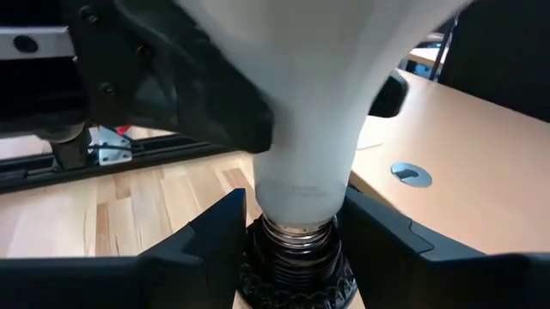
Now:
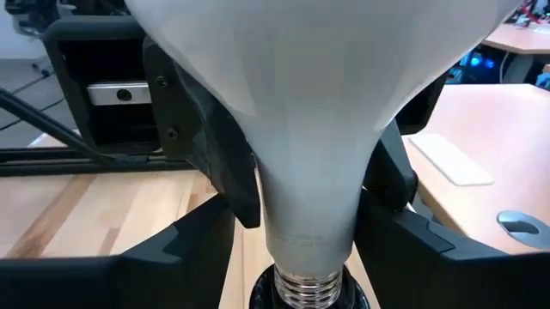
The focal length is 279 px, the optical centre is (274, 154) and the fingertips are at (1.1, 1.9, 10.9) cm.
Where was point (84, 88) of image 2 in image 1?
out of view
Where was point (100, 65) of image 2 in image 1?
out of view
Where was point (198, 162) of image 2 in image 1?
[149, 118]
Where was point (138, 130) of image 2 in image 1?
[49, 100]
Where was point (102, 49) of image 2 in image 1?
out of view
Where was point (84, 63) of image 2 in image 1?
out of view
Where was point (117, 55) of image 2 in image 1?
out of view
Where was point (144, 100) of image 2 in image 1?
[60, 53]
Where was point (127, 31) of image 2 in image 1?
out of view
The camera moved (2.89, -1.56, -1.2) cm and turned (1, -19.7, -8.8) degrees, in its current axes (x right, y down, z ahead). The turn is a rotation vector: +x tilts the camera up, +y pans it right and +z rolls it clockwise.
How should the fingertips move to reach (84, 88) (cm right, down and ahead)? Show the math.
Match in image 1: out of view, so can't triangulate
Estimated depth ≈ 12.0 cm
Right of the camera = (x - centre x) * depth / focal length = (84 - 274) * 12.0 / 279 = -8.2 cm
Down from the camera = (y - centre y) * depth / focal length = (88 - 154) * 12.0 / 279 = -2.8 cm
Offset = (right, down, depth) - fingertips = (-8.2, -2.8, 12.0) - (1.1, 1.9, 10.9) = (-9.3, -4.7, 1.1) cm
Is that point where the fingertips would close? no
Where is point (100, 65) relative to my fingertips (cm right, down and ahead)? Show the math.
Match in image 1: out of view, so can't triangulate
Estimated depth ≈ 12.1 cm
Right of the camera = (x - centre x) * depth / focal length = (100 - 274) * 12.1 / 279 = -7.5 cm
Down from the camera = (y - centre y) * depth / focal length = (65 - 154) * 12.1 / 279 = -3.9 cm
Offset = (right, down, depth) - fingertips = (-7.5, -3.9, 12.1) - (1.1, 1.9, 10.9) = (-8.6, -5.8, 1.2) cm
Is that point where the fingertips would close? no
